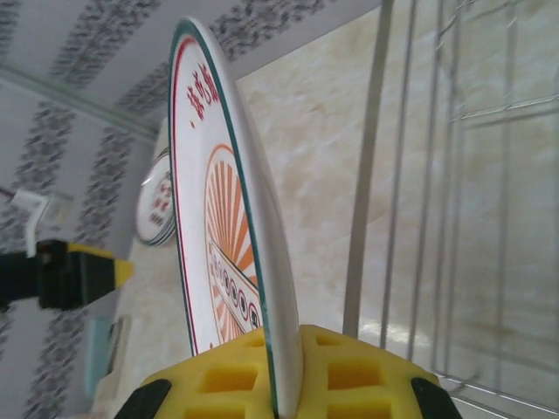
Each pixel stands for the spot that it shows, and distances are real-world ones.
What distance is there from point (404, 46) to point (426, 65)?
0.042m

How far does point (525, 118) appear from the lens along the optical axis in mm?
259

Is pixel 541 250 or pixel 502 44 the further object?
pixel 502 44

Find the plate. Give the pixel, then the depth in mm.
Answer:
(219, 219), 157 mm

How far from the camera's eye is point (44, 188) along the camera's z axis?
0.713 meters

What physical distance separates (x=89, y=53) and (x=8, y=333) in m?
0.557

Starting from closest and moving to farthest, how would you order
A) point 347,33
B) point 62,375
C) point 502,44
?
point 502,44
point 347,33
point 62,375

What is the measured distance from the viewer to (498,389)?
0.229 meters

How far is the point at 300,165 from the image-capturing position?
429 millimetres

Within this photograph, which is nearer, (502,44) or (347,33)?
(502,44)

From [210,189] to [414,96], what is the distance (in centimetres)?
26.1

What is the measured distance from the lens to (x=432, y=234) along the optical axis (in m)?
0.288

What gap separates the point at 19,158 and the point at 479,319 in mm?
822

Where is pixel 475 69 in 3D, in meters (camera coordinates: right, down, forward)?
(0.171, -0.126, 0.297)

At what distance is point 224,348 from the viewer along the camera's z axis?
76 millimetres

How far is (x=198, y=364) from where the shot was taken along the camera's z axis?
6.9 centimetres

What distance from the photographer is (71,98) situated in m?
0.732

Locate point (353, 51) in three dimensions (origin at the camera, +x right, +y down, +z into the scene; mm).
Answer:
(89, -194, 412)
